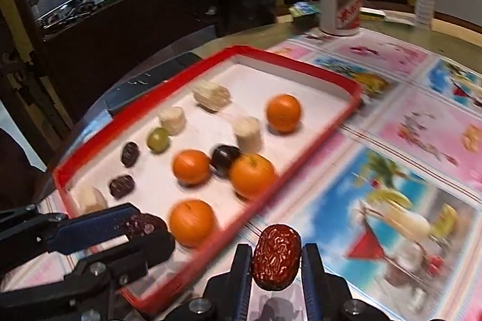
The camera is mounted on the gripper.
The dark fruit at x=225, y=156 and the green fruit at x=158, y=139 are 8.5 centimetres apart.
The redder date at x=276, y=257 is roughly 1.9 centimetres across.
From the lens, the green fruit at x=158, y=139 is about 26.6 centimetres away.
